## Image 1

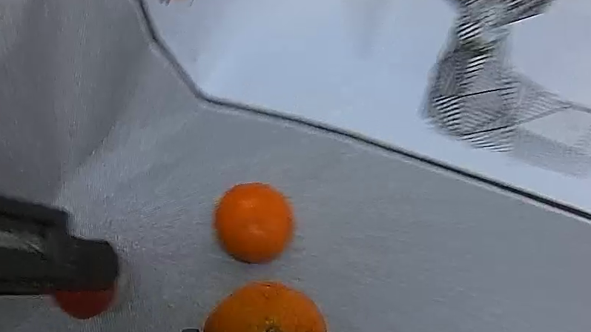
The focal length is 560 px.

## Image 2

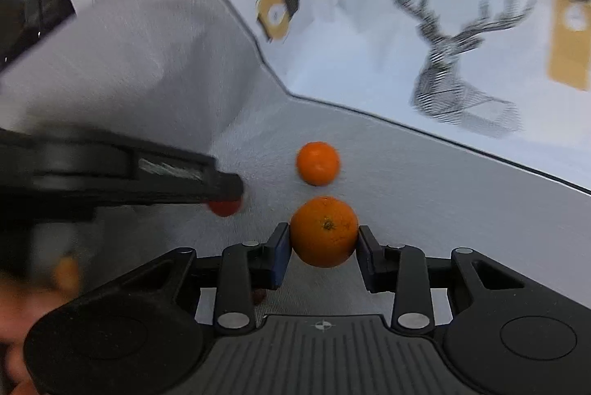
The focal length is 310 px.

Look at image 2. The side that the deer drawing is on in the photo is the right.
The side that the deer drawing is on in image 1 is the right.
